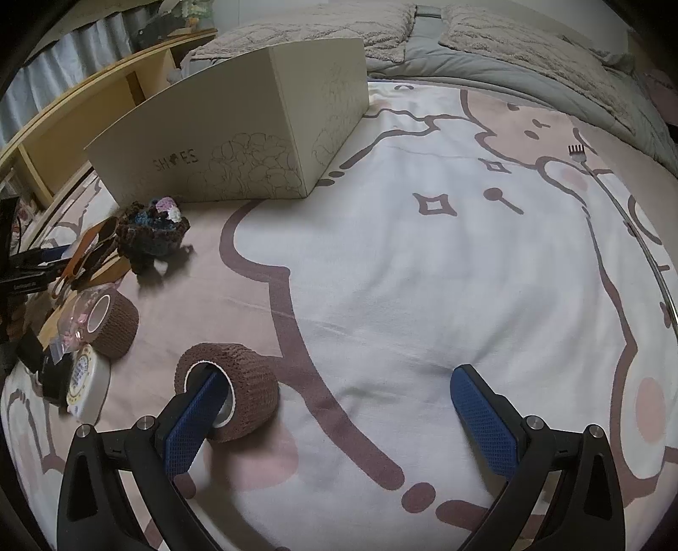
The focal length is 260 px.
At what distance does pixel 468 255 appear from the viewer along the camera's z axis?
0.135 meters

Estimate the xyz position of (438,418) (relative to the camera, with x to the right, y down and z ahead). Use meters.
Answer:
(0.039, 0.051, 0.092)

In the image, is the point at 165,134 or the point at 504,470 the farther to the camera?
the point at 165,134

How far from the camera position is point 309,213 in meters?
0.173

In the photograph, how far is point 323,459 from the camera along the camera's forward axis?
0.286 ft

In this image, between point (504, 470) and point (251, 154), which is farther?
point (251, 154)

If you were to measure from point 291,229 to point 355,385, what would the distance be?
0.350ft

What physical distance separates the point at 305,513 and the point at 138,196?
33.7 cm

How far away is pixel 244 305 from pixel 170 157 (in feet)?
0.541

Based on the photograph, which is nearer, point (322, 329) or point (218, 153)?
point (322, 329)

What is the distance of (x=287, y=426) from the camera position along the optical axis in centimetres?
9.6

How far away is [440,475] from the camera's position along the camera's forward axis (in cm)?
7.7

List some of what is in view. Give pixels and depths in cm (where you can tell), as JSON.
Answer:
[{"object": "white round tin", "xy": [87, 377]}, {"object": "cream shoe box", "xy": [237, 136], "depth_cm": 14.9}, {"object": "brown bandage roll", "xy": [250, 382], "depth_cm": 8.9}]

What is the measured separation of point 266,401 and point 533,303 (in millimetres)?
139

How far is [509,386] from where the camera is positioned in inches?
3.63

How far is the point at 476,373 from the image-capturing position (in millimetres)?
90

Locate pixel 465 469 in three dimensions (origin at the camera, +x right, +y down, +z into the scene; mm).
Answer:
(49, 70, 76)

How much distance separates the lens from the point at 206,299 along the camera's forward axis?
13.8 centimetres
